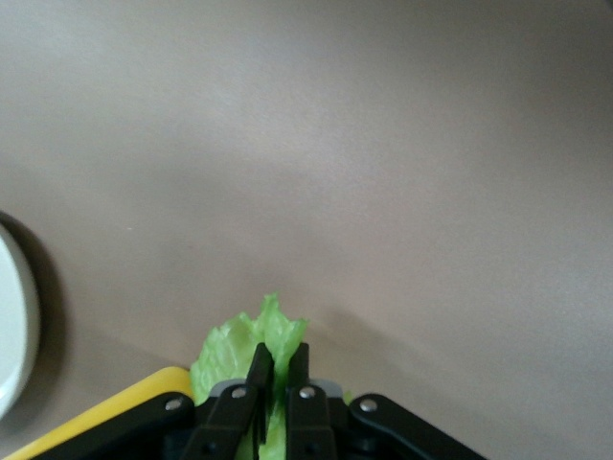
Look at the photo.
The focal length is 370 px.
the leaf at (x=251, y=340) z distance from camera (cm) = 16.0
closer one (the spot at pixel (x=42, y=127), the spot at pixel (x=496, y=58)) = spot at pixel (x=496, y=58)
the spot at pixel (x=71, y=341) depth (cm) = 27.8
